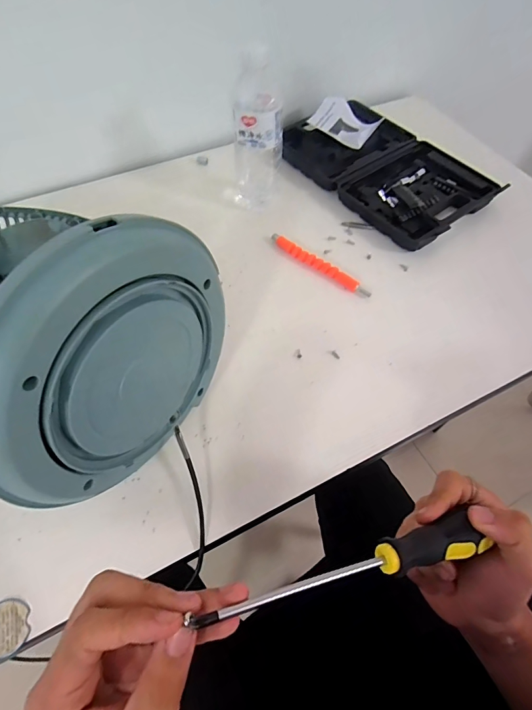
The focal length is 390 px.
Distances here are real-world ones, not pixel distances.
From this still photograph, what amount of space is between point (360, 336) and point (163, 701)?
403 millimetres

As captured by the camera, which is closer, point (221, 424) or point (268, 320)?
point (221, 424)

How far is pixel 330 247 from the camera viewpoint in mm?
576

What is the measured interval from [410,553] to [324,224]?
47.1 cm

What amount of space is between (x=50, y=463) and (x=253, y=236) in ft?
1.360

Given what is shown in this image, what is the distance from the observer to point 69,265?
9.41 inches

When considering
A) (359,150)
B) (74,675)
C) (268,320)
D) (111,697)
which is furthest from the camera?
(359,150)

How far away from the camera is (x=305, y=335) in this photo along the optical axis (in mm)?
501

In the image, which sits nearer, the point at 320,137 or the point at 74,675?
the point at 74,675

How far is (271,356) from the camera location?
484mm

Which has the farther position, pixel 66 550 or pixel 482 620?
pixel 66 550

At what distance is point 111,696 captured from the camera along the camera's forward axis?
21.2 cm

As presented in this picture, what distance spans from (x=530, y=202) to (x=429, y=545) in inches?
25.46

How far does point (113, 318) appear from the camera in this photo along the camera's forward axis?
0.903ft

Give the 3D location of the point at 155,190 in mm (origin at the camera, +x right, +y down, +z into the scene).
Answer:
(-174, -260, 621)

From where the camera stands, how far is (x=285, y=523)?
1079 millimetres

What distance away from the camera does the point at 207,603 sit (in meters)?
0.207

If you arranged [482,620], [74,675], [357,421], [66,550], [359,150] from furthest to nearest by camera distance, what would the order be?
[359,150], [357,421], [66,550], [482,620], [74,675]

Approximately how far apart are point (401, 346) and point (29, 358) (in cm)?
40.5

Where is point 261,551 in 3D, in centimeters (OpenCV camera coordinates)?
(-1.1, 51.6, 102.9)

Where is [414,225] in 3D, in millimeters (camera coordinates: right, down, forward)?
(222, -193, 588)

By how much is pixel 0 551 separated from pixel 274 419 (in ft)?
0.963

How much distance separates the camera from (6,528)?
382 millimetres
